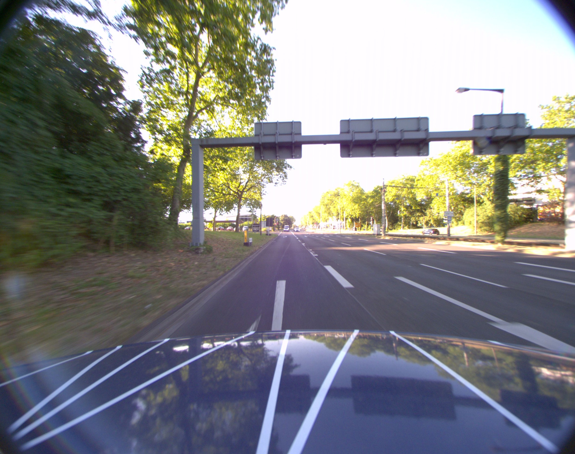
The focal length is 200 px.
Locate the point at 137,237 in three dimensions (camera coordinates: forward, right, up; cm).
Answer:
(754, -565, -29)

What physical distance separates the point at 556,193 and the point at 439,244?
106 feet

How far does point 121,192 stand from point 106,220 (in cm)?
161

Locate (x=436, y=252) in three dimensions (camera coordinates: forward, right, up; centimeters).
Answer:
(1072, 784, -125)

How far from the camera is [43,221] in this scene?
4.48 meters

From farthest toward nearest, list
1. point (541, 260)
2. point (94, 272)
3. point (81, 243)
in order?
point (541, 260)
point (81, 243)
point (94, 272)

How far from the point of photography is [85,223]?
590 centimetres

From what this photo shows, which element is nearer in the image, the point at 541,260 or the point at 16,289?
the point at 16,289

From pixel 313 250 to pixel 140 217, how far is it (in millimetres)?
9384

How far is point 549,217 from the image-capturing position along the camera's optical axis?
29668 mm

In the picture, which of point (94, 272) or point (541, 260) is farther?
point (541, 260)

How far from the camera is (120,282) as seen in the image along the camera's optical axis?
17.3 feet

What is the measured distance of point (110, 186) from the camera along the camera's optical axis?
6.60 m

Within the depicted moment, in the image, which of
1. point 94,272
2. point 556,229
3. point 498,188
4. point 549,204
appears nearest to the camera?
point 94,272

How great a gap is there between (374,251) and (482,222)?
4070 cm

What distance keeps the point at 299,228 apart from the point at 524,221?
55.6 meters

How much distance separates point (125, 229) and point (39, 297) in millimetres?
3496

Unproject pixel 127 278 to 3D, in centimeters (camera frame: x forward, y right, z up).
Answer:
(549, -439, -133)

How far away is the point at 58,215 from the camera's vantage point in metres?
5.65

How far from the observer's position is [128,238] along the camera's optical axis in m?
7.23

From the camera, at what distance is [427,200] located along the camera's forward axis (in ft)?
218

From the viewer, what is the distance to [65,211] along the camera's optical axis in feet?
19.3

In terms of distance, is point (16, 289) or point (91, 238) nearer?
point (16, 289)
